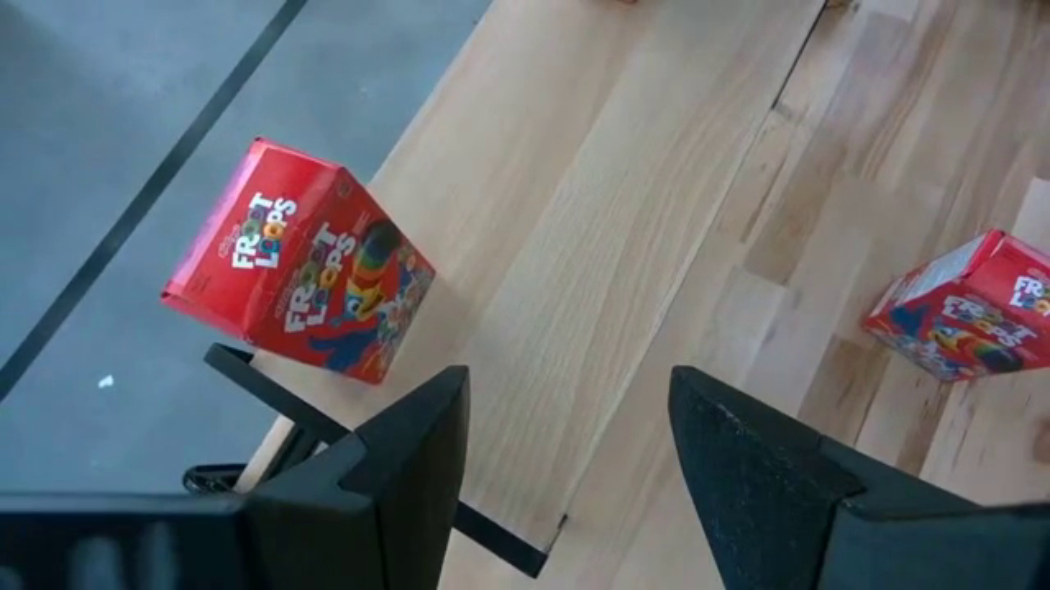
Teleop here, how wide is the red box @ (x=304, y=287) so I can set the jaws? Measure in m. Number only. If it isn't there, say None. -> 0.072
